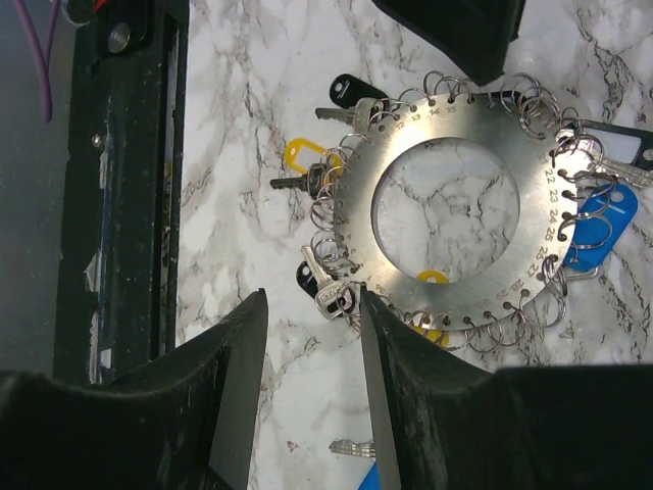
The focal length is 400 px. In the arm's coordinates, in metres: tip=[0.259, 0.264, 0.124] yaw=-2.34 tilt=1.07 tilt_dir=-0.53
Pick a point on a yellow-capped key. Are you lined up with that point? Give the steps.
Yellow-capped key: at (439, 278)
Going straight down, the gripper lands at: (391, 302)
Gap right in the image ≈ 0.031 m
Gap up in the image ≈ 0.014 m
Image right, in the arm's axes = (cos(yaw), sin(yaw)) = (cos(-2.34), sin(-2.34)) = (-0.696, -0.718)
Image up, in the arm's axes = (-sin(yaw), cos(yaw)) = (0.718, -0.696)
Move = gap right × image right + gap up × image up = 0.031 × (-0.696, -0.718) + 0.014 × (0.718, -0.696) = (-0.012, -0.032) m
Target = tip + move = (0.259, 0.264) + (-0.012, -0.032) = (0.247, 0.232) m
Distance to move = √((-0.012)² + (-0.032)²) = 0.034 m
Lined up (within 0.02 m)? 0.034 ≥ 0.02, so no
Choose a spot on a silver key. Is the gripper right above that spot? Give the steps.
Silver key: at (354, 116)
Going straight down, the gripper lands at: (391, 302)
Gap right in the image ≈ -0.019 m
Gap up in the image ≈ 0.125 m
Image right, in the arm's axes = (cos(yaw), sin(yaw)) = (cos(-2.34), sin(-2.34)) = (-0.696, -0.718)
Image up, in the arm's axes = (-sin(yaw), cos(yaw)) = (0.718, -0.696)
Move = gap right × image right + gap up × image up = -0.019 × (-0.696, -0.718) + 0.125 × (0.718, -0.696) = (0.103, -0.073) m
Target = tip + move = (0.259, 0.264) + (0.103, -0.073) = (0.362, 0.191) m
Distance to move = √(0.103² + (-0.073)²) = 0.126 m
Lined up (within 0.02 m)? 0.126 ≥ 0.02, so no
